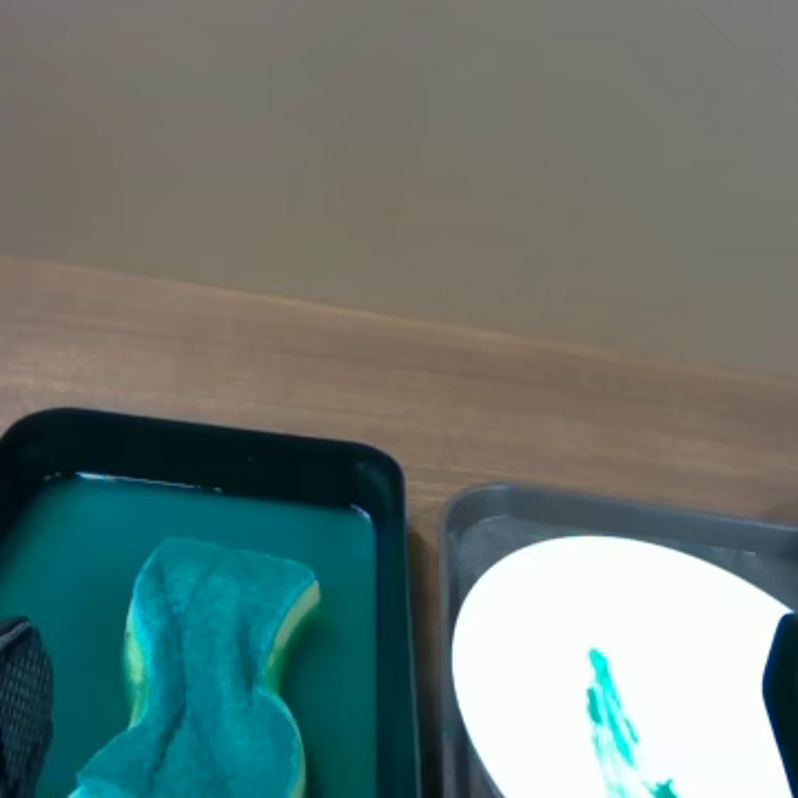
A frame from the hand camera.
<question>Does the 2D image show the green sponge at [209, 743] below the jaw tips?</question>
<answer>Yes.</answer>
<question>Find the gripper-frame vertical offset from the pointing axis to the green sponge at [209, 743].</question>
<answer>12.5cm down.</answer>
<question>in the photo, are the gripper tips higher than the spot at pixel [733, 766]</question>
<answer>Yes.</answer>
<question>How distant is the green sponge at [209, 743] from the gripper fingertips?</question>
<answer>16.3cm.</answer>
